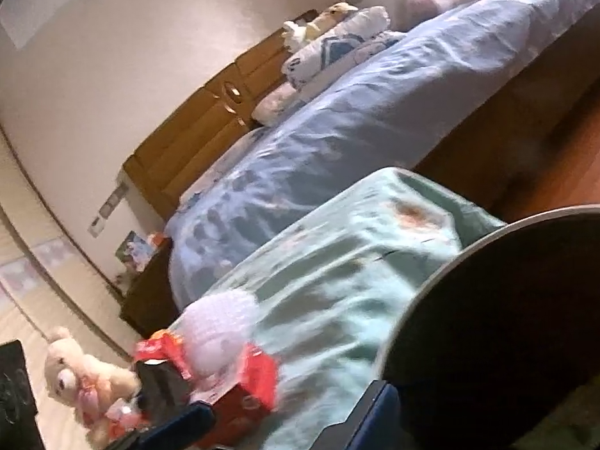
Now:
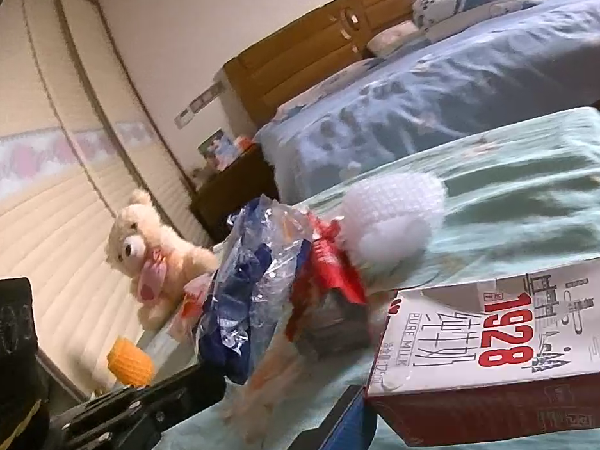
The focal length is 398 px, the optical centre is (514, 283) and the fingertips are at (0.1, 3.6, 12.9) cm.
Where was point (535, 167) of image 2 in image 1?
[322, 255]
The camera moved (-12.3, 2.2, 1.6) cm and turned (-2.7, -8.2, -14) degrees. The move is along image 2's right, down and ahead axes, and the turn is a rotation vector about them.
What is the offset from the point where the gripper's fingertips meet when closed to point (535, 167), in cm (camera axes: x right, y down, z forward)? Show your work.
Same point in image 1: (322, 255)
Lens distortion: too large to triangulate
Depth ~ 30.9 cm
Right of the camera ~ 1.7 cm
Down from the camera ~ -9.3 cm
From the fingertips = (right, down, depth) - fingertips = (1.7, -9.3, 30.9) - (0.1, 3.6, 12.9) = (1.6, -12.9, 18.0) cm
Between the fingers? no
